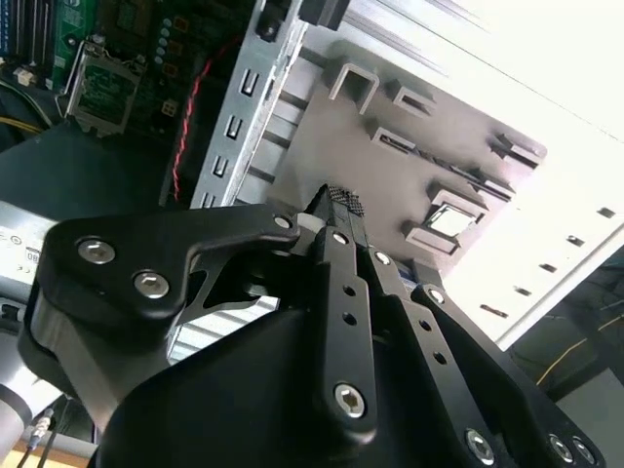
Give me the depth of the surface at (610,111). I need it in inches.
13.2 in.

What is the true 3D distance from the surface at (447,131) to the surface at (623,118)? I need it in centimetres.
15.5 cm.

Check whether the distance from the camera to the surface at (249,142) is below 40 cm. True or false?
True.

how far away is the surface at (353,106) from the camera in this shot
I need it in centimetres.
33.6 cm.

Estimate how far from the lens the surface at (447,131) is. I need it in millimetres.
344 mm.

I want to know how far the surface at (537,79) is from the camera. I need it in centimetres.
32.3 cm.

